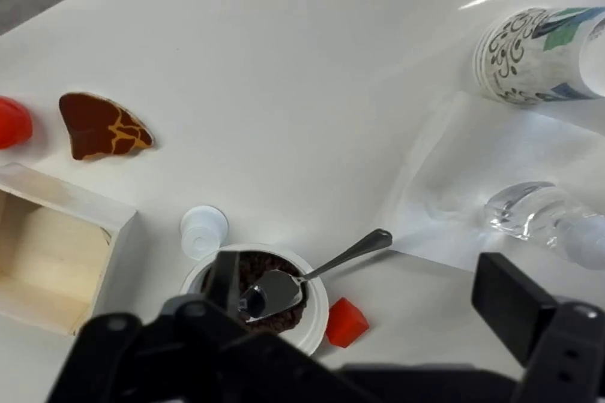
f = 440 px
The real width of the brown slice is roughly 7.0 centimetres.
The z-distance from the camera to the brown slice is 43.5 centimetres.
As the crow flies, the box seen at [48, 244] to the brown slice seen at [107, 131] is 14.8 centimetres.
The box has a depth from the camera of 48.0 centimetres.
